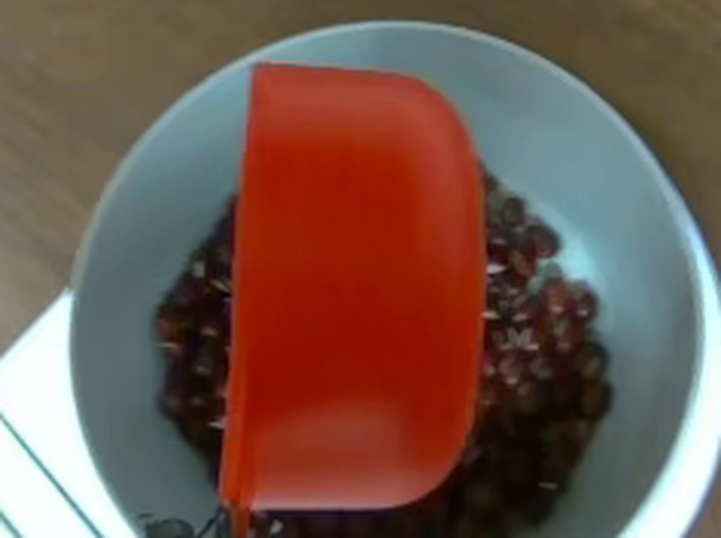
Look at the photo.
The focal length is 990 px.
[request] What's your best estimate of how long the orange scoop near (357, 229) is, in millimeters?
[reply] 51
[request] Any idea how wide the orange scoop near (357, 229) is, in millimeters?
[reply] 28
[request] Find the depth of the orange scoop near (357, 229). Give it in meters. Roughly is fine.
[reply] 0.11
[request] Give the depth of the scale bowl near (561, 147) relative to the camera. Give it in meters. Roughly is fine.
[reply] 0.20
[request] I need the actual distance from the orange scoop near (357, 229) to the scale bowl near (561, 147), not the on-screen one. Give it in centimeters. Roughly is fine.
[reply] 11
